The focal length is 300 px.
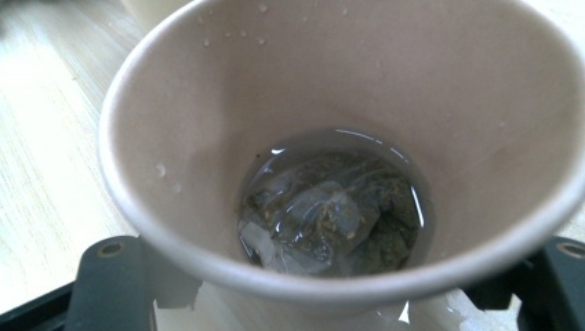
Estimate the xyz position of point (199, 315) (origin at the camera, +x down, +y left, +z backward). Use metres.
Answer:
(0.053, 0.033, -0.105)

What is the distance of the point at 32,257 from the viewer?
0.417ft

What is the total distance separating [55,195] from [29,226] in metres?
0.02

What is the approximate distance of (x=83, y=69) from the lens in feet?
0.69

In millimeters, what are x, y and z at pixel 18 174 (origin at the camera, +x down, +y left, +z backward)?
(4, 144, -157)

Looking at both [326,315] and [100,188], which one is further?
[100,188]

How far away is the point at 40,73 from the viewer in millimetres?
214

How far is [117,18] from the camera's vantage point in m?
0.25

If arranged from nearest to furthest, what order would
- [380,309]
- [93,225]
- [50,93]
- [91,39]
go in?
[380,309]
[93,225]
[50,93]
[91,39]

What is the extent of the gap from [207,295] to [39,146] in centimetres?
13.9

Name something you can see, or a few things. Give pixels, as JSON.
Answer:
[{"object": "wet tea bag", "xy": [324, 213]}, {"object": "cup", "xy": [331, 290]}]

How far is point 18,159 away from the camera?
0.16m

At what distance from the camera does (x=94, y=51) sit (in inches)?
8.77

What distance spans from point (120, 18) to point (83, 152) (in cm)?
15.0

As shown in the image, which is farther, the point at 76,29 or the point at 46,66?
the point at 76,29

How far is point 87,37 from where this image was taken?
23.8cm

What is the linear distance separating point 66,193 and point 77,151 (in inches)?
1.11

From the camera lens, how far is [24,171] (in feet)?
0.52
